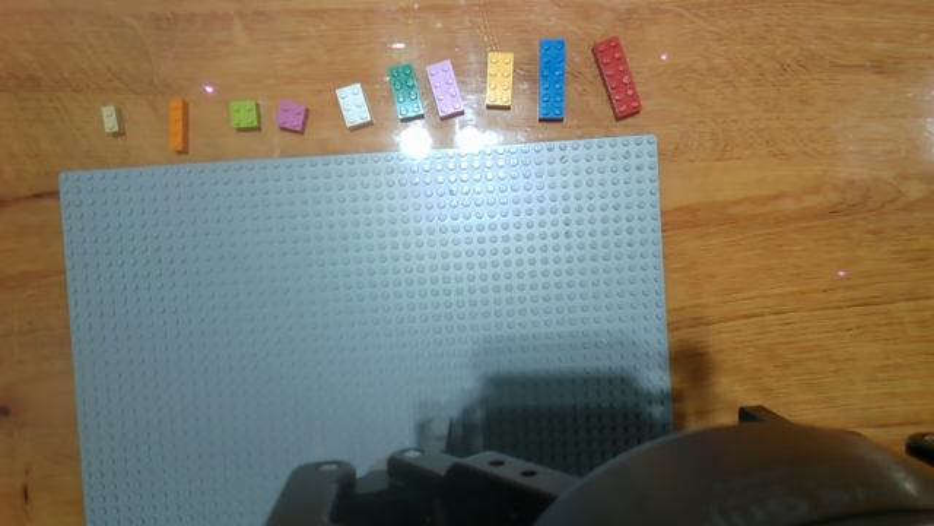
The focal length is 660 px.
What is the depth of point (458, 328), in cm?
42.6
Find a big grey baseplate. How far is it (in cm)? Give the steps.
Position in the image: (365, 292)
Opposite edges: (73, 354), (666, 316)
Apparent size = sqrt((666 - 73)^2 + (354 - 316)^2) = 594 px
Real size: about 38.4 cm
Distance from the camera = focal length * real size / apparent size = 660 * 38.4 / 594 = 42.7 cm
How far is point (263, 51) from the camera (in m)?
0.43
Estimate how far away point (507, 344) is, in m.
0.43
